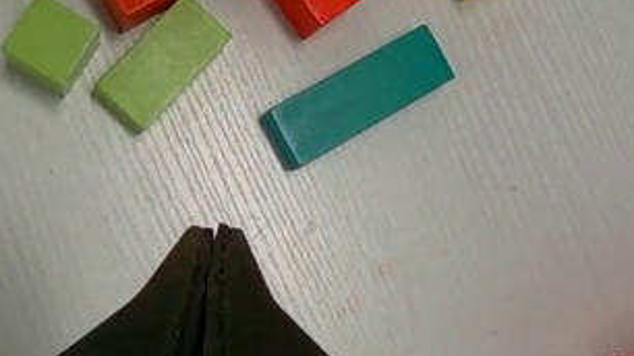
The teal bar at (359, 96) has a width of 1 inch.
From the viewpoint of this photo, the teal bar at (359, 96) is 12 inches away.
The physical length of the teal bar at (359, 96) comes to roughly 3 inches.
